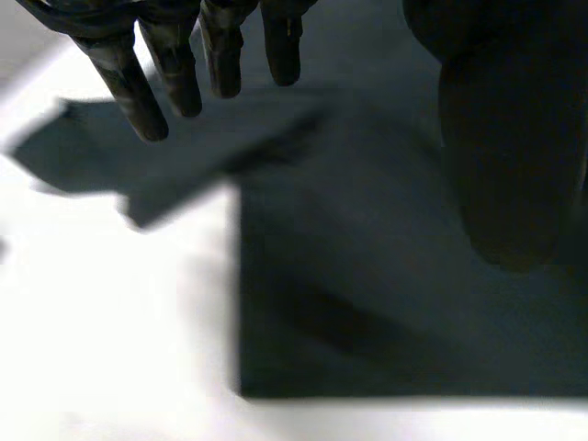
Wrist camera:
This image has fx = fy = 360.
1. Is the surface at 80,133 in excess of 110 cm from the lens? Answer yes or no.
No
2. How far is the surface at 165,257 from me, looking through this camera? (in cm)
The estimated depth of the surface at 165,257 from the camera is 27.4 cm.
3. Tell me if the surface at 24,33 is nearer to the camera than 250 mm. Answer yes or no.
No
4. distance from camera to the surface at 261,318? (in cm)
From the viewpoint of this photo, the surface at 261,318 is 22.9 cm away.
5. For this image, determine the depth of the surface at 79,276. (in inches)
The z-distance from the camera to the surface at 79,276 is 11.3 in.
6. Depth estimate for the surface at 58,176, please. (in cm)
The camera sees the surface at 58,176 at a depth of 38.5 cm.
